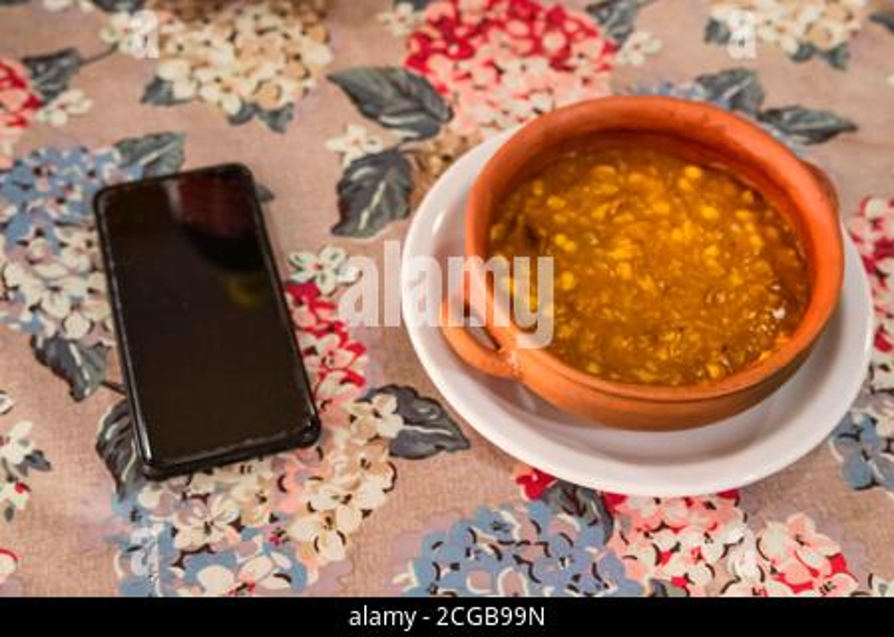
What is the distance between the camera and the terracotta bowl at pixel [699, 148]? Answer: 847 mm.
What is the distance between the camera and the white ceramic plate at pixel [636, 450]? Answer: 800 mm.
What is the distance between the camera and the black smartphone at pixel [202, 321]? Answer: 832 mm.
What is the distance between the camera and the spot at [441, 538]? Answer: 799 mm.
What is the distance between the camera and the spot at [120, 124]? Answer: 928 mm.
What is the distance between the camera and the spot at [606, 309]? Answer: 812 mm.
